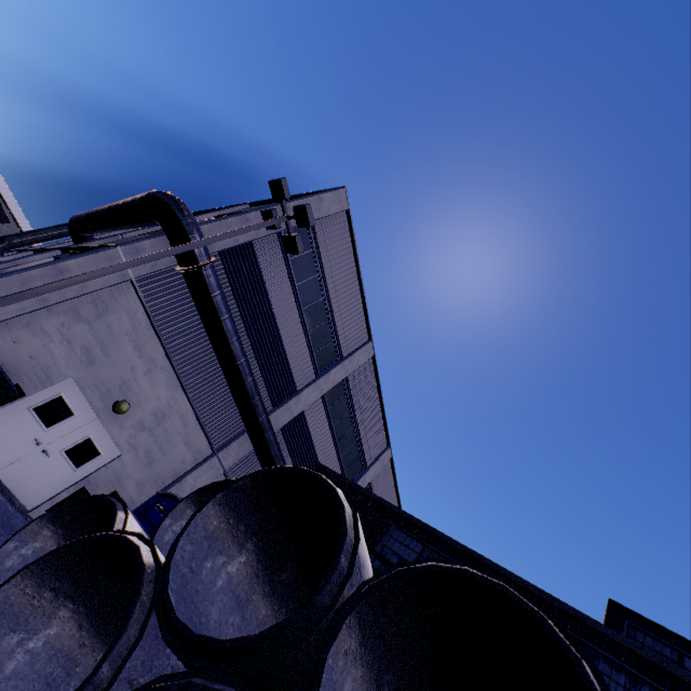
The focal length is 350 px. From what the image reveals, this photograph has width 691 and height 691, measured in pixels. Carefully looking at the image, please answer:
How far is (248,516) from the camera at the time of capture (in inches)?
177

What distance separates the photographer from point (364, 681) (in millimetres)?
3156

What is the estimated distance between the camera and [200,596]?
3.84 m

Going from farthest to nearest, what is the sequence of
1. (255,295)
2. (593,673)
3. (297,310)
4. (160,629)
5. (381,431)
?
(381,431) → (297,310) → (255,295) → (160,629) → (593,673)

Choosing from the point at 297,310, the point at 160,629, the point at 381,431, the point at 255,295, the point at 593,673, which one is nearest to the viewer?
the point at 593,673

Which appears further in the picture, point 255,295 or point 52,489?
point 255,295

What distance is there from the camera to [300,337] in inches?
623

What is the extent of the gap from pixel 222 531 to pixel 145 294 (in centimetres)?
894

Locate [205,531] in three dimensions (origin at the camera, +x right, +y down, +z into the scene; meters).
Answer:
(-1.64, 2.19, 4.05)

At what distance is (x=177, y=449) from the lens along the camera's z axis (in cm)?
1242

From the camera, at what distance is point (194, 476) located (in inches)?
507

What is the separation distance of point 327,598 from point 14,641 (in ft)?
11.7

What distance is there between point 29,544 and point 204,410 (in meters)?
7.44

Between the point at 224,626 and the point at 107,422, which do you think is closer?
the point at 224,626

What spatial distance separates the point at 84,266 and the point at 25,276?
49.9 inches

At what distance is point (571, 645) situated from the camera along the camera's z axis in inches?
95.9

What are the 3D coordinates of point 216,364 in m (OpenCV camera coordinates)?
(-4.84, 0.71, 12.97)

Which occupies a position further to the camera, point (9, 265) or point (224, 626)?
point (9, 265)

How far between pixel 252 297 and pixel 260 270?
44.4 inches

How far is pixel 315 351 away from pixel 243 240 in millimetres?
6326

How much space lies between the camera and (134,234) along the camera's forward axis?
17.0m

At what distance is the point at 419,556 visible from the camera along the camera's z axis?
10289mm

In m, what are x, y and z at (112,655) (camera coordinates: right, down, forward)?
(-1.91, 2.55, 2.84)
